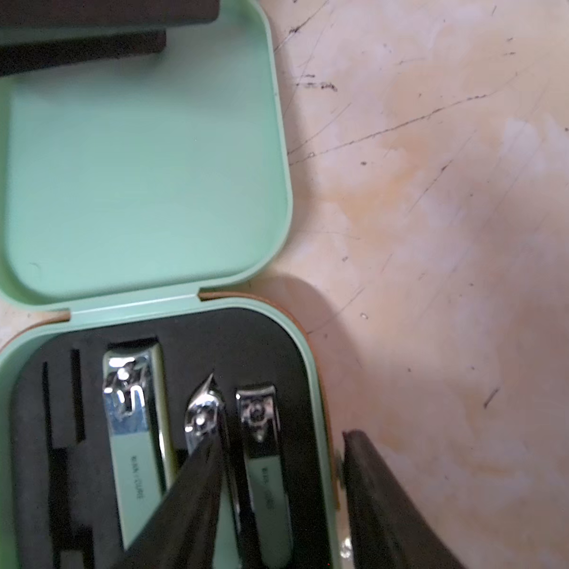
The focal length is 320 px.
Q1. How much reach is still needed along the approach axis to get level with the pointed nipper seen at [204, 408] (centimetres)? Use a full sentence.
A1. Counting only the direction the gripper points, the pointed nipper seen at [204, 408] is ahead of the jaw tips by 1.3 centimeters.

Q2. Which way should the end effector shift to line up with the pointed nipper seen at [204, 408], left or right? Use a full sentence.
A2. Horizontally, the pointed nipper seen at [204, 408] is offset from the gripper to the left.

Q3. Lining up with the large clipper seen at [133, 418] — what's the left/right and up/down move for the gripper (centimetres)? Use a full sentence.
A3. Along its own axes, the gripper should go toward the large clipper seen at [133, 418] by 4.7 centimeters left and 0.5 centimeters up.

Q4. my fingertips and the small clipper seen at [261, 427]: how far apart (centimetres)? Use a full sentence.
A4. The small clipper seen at [261, 427] lies roughly 1.1 centimeters from the fingertips.

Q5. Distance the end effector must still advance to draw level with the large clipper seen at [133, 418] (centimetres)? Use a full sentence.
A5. Ignoring sideways offset, the large clipper seen at [133, 418] is ahead of the fingertips along the tool axis by 1.0 centimeters.

